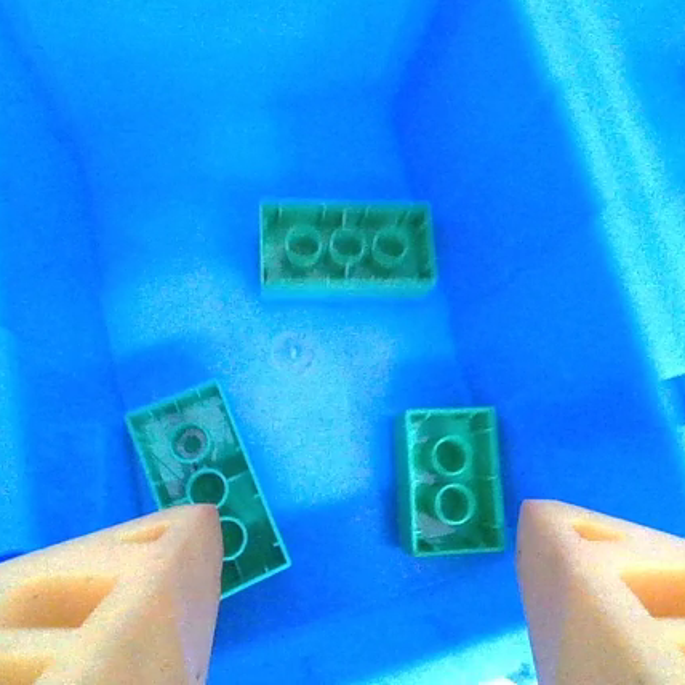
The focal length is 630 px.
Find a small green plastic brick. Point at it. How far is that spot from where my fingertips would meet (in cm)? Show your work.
Where the fingertips would meet: pixel (367, 538), depth ~ 9.3 cm
Small green plastic brick: pixel (184, 436), depth ~ 20.7 cm
Ahead = object depth - fingertip depth = 20.7 - 9.3 = 11.4 cm
Right of the fingertips ~ -5.9 cm
Down from the fingertips ~ 0.9 cm
Total distance = sqrt(ahead**2 + right**2 + down**2) = sqrt(11.4**2 + (-5.9)**2 + 0.9**2) = 12.9 cm
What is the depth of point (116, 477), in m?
0.186
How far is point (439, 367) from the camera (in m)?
0.247
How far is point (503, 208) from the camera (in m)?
0.197
